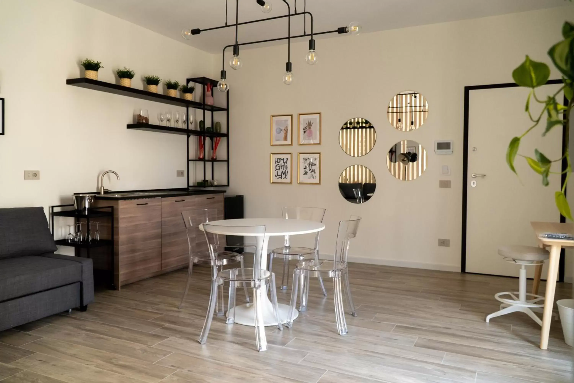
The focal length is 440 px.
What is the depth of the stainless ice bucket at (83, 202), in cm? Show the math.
Edges: (72, 197), (94, 197)
Actual size ≈ 21.1 cm
Apparent size = 94 - 72 = 22 px
Depth = focal length * actual size / apparent size = 440 * 21.1 / 22 = 422.0 cm
